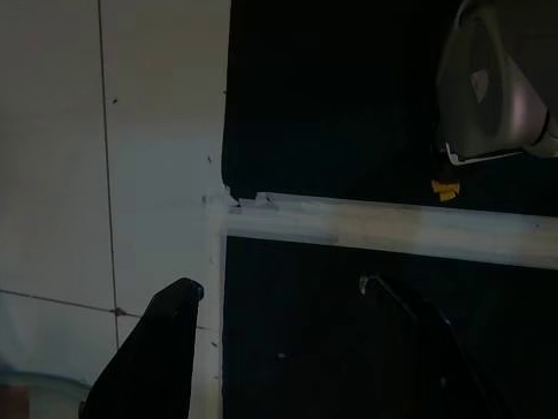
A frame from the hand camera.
What's the depth of the tiny orange scrap in this frame? (in centimetres) Answer in JSON.
=> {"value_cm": 62.2}
how far away is the spot at 228,145 from the camera in this shot
(in centimetres) Answer in JSON.
=> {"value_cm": 66.4}
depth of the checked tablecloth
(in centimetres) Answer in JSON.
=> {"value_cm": null}
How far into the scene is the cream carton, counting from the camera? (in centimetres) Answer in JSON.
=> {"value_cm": null}
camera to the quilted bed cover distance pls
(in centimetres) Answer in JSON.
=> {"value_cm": null}
What's the camera's distance to the spot at 196,7? (in centimetres) Answer in JSON.
=> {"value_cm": 62.0}
